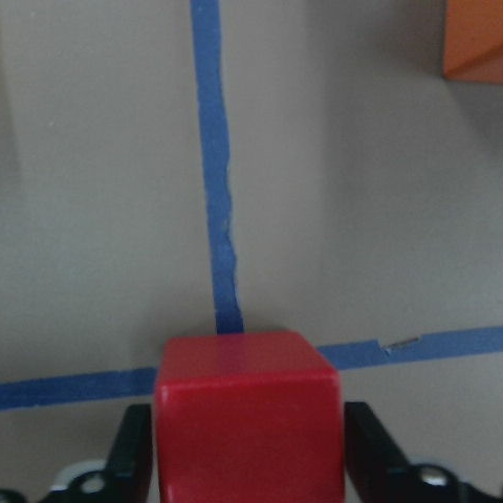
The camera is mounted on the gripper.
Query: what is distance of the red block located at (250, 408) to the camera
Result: Around 12.6 cm.
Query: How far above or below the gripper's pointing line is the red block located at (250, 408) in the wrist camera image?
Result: Move 2.1 cm up.
